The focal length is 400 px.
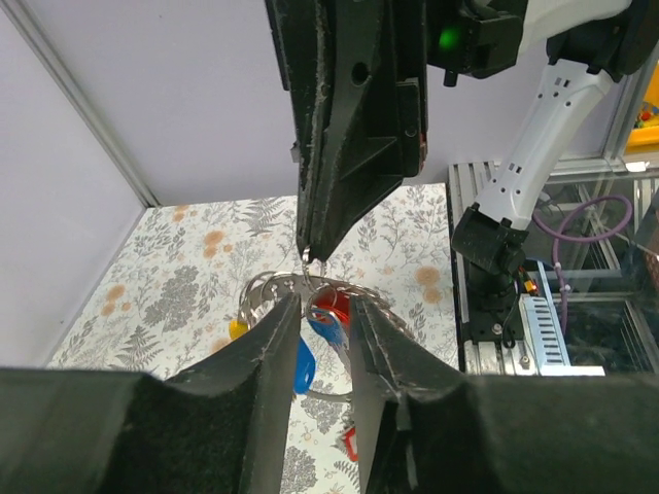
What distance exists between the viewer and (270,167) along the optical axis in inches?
35.41

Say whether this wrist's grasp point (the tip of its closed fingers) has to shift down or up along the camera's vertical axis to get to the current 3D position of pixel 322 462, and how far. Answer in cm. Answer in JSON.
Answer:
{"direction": "down", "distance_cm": 24.6}

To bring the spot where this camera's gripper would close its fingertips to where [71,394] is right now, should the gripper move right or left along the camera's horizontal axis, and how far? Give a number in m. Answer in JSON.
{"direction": "left", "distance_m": 0.017}

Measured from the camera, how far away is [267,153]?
2.868ft

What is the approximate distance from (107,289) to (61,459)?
896 millimetres

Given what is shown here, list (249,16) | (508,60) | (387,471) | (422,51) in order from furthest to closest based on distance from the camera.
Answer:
(249,16)
(508,60)
(422,51)
(387,471)

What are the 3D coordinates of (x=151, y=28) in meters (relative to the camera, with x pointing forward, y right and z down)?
(0.704, -0.321, -0.399)

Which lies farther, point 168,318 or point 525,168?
point 168,318

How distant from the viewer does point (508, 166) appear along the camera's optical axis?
49.2cm

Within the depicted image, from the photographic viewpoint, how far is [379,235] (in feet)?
2.452

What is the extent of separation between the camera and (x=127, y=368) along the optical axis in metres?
0.664

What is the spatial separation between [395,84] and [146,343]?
66.0cm

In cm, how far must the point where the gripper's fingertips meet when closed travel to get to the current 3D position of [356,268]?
55.9

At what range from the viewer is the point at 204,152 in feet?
2.931

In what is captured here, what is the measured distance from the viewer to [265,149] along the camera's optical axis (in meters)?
0.866

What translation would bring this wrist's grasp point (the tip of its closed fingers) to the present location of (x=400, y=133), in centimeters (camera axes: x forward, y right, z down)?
(5.3, 3.8, -7.9)

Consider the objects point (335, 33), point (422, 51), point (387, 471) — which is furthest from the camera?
point (422, 51)

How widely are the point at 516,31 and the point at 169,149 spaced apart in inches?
31.50

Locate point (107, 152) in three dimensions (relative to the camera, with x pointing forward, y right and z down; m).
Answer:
(0.897, -0.508, -0.225)

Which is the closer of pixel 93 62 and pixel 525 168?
pixel 525 168

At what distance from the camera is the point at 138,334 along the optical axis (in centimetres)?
71.0

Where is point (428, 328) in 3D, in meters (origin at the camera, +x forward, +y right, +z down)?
(0.595, 0.144, 0.114)

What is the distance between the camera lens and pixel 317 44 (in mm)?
173

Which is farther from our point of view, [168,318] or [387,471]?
[168,318]

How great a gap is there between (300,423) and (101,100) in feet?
2.486

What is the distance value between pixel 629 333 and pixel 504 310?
158mm

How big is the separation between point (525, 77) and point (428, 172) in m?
0.252
